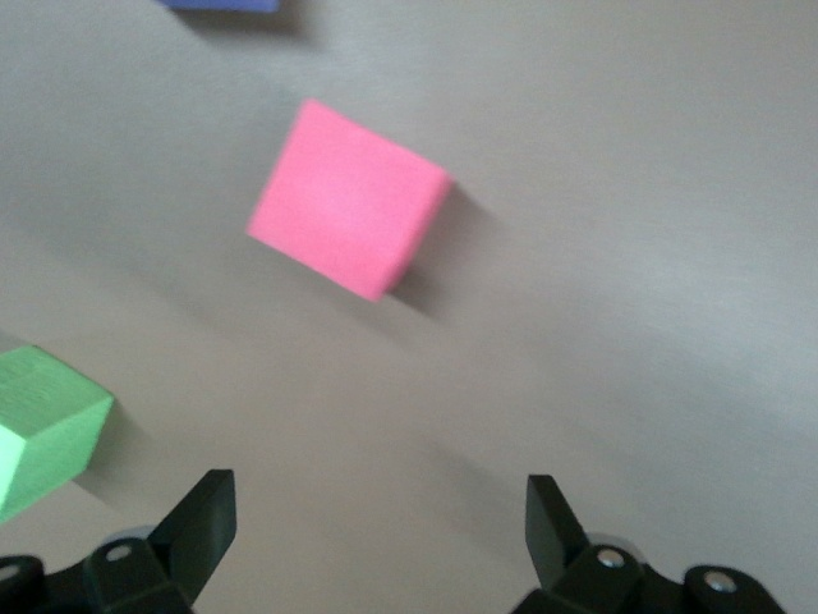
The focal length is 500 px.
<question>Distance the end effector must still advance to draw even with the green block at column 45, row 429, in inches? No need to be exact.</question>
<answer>3 inches in the pointing direction.</answer>
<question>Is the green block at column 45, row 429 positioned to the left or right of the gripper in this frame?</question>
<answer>Left, I think.</answer>
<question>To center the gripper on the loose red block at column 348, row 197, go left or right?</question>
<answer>I'd say left.</answer>
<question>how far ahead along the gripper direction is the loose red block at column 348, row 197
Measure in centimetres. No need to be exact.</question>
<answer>About 4 centimetres along the axis.</answer>
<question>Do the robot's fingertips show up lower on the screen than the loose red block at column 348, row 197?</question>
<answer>Yes.</answer>
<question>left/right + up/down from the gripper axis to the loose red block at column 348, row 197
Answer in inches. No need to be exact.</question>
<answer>It's 1 inch to the left and 4 inches up in the gripper's frame.</answer>
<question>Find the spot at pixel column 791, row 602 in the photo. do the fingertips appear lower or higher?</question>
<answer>The fingertips are higher in the photo.</answer>
